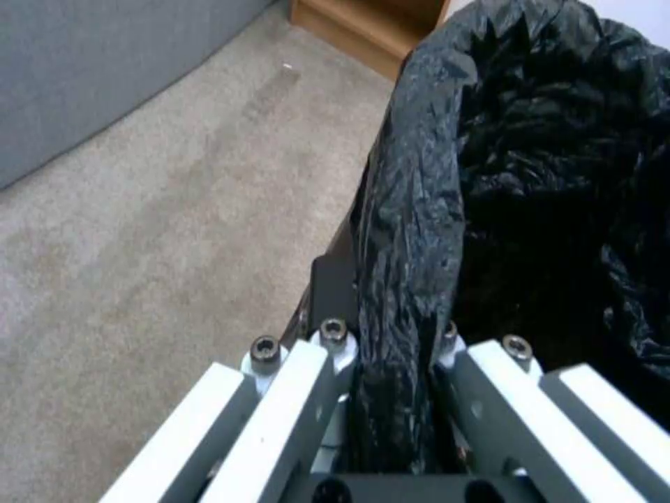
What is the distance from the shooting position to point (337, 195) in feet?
2.092

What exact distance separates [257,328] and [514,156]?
1.150 ft

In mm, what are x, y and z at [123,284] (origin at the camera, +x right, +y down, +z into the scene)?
(-264, 32, 424)

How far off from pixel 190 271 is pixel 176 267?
0.061 ft

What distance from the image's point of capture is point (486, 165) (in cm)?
18.4

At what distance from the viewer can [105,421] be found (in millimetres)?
339

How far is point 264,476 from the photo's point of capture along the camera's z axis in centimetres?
6.1

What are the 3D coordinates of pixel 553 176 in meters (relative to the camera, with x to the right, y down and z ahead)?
(0.121, -0.031, 0.186)

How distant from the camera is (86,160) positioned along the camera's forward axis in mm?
506

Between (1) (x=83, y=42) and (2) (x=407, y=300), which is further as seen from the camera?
(1) (x=83, y=42)

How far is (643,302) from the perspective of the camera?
0.186 meters

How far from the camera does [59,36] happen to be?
42.9cm

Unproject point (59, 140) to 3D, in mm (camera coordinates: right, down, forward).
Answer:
(-391, -117, 481)

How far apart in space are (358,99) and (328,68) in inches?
4.41

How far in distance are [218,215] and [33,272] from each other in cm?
22.6

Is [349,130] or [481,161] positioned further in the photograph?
[349,130]

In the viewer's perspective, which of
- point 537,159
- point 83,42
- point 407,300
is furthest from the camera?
point 83,42

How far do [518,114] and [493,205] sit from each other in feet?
0.130

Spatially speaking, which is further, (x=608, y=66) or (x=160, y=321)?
(x=160, y=321)

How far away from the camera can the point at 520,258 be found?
0.695 feet

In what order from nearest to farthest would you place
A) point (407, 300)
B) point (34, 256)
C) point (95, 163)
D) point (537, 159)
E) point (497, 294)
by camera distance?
point (407, 300)
point (537, 159)
point (497, 294)
point (34, 256)
point (95, 163)

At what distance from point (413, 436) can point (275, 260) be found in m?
0.443

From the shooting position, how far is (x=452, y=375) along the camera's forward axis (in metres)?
0.094
